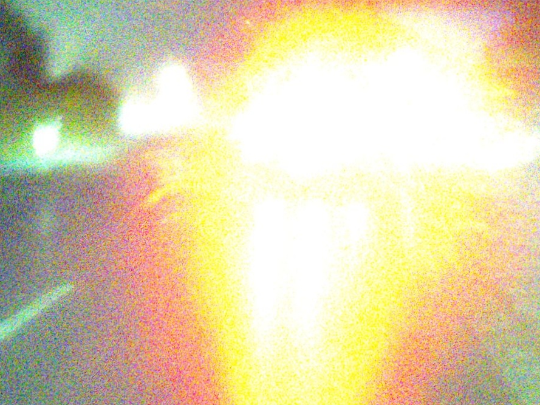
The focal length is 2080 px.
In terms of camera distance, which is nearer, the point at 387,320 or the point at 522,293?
the point at 387,320

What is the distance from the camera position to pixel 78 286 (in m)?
16.3

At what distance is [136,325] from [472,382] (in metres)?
3.37

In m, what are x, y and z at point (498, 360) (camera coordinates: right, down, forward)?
(1.34, 0.92, 12.25)

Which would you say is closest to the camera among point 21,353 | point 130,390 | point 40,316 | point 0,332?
point 130,390

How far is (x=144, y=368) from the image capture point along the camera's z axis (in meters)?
11.6

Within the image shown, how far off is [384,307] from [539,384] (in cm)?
396

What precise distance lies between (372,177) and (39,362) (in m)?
20.8

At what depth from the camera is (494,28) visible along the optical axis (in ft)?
215

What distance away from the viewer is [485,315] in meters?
14.8

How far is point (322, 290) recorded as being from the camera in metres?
32.5

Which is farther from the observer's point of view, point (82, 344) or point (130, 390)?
point (82, 344)

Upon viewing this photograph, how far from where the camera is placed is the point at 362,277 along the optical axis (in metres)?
32.7

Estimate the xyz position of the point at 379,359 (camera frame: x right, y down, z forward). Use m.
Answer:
(0.65, 0.93, 12.40)

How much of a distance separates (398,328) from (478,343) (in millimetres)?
1041

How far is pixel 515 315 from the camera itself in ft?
48.0

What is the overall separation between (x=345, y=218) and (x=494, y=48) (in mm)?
33850

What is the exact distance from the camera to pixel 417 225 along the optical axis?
243 feet

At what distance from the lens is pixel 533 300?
48.5 ft

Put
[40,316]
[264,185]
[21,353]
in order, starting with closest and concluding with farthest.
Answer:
[21,353], [40,316], [264,185]

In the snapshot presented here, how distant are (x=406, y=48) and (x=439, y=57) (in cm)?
122

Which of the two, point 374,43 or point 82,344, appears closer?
point 82,344

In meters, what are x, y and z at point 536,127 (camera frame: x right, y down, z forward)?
(6.98, -1.94, 54.49)
